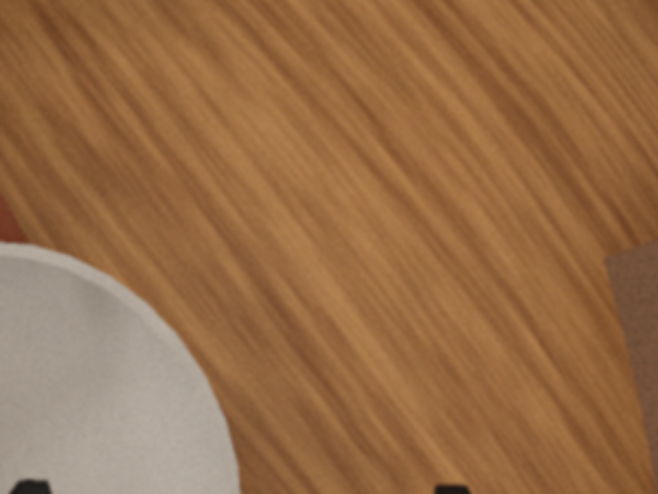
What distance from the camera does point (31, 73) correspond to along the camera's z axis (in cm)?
16.7

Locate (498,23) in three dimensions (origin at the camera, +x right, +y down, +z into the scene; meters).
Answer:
(0.054, -0.071, 0.183)

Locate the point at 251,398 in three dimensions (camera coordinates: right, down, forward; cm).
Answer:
(-2.1, 4.1, 16.3)

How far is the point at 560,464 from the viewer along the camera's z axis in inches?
6.66

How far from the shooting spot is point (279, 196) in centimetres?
17.0

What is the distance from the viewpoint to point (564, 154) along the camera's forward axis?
0.591ft

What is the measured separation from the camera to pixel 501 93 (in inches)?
7.10

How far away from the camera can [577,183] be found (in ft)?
0.589

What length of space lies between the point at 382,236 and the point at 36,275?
9.2 centimetres

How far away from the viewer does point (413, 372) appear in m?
0.168

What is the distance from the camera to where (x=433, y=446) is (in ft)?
0.545

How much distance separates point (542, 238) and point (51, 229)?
0.464ft

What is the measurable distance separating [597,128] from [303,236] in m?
0.099
